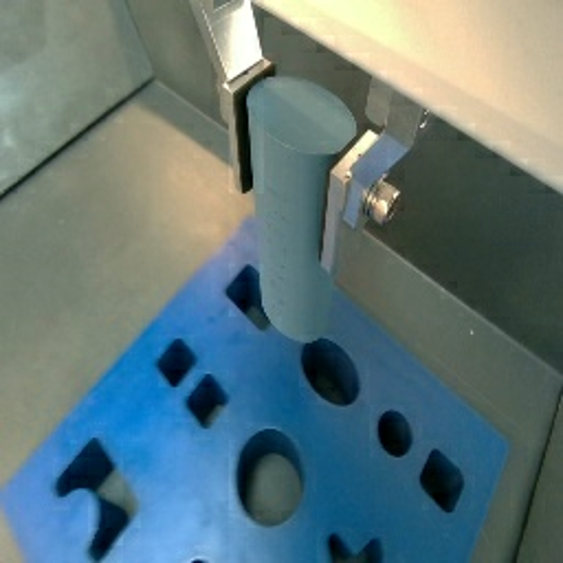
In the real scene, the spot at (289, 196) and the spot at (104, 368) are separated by 9.9 in, point to point.
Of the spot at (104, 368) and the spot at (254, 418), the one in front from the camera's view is the spot at (254, 418).
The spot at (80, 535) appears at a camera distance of 8.0 in.
